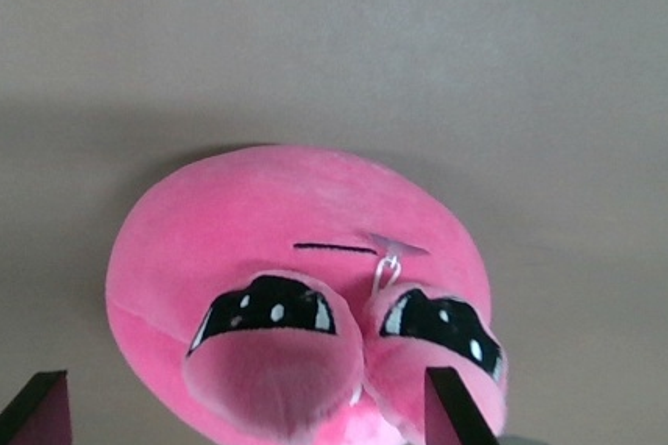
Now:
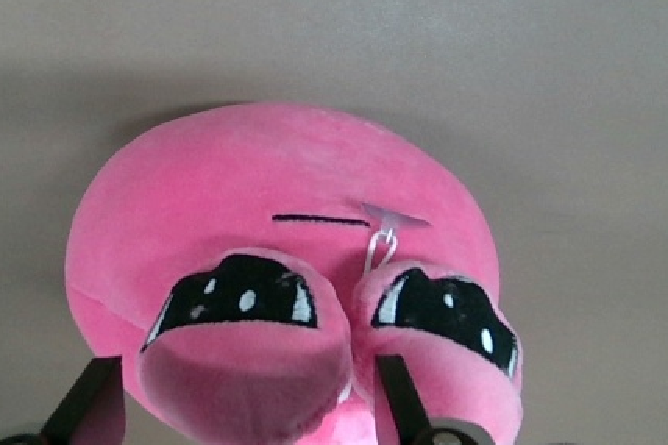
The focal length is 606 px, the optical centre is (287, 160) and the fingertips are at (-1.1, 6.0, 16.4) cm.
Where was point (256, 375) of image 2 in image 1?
[287, 371]
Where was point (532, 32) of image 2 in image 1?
[521, 83]
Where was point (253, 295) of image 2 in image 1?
[282, 308]
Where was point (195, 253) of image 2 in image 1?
[228, 275]
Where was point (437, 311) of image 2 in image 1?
[434, 324]
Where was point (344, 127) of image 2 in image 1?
[354, 167]
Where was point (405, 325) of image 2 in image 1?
[407, 335]
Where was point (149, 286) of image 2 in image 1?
[186, 303]
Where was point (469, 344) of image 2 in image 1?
[460, 351]
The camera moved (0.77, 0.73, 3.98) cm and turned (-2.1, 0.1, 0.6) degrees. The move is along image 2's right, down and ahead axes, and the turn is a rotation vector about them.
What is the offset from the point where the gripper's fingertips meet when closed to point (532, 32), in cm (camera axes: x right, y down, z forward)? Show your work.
In image 1: (521, 83)
Lens distortion: small
Without the rotation = (521, 83) rotated by (2.1, -0.1, -0.6) degrees = (520, 58)
Shift in y = 58 - 32 = 26 px
Pixels from centre = 58 - 160 = -102 px
Depth = (focal length · move down - pixels from centre · move ahead) / shift = (606 · 0.73 - (-102) · 3.98) / 26 = (442.38 - (-405.96)) / 26 = 848.34 / 26 = 32.6 cm
Right of the camera = (x - centre x) · depth / focal length = (532 - 287) · 32.6 / 606 = 13.2 cm
Down from the camera = (y - centre y) · depth / focal length = (32 - 160) · 32.6 / 606 = -6.9 cm
Offset = (right, down, depth) - fingertips = (13.2, -6.9, 32.6) - (-1.1, 6.0, 16.4) = (14.3, -12.9, 16.2) cm
Between the fingers? no
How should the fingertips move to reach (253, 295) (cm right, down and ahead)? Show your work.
In image 1: (282, 308)
Lens distortion: small
Without the rotation = (282, 308) rotated by (2.1, -0.1, -0.6) degrees = (282, 285)
Shift in x = 282 - 253 = 29 px
Pixels from centre = 282 - 287 = -5 px
Depth = (focal length · move right - pixels from centre · move ahead) / shift = (606 · 0.77 - (-5) · 3.98) / 29 = (466.62 - (-19.9)) / 29 = 486.52 / 29 = 16.8 cm
Right of the camera = (x - centre x) · depth / focal length = (253 - 287) · 16.8 / 606 = -0.9 cm
Down from the camera = (y - centre y) · depth / focal length = (295 - 160) · 16.8 / 606 = 3.7 cm
Offset = (right, down, depth) - fingertips = (-0.9, 3.7, 16.8) - (-1.1, 6.0, 16.4) = (0.2, -2.3, 0.4) cm
Between the fingers? no
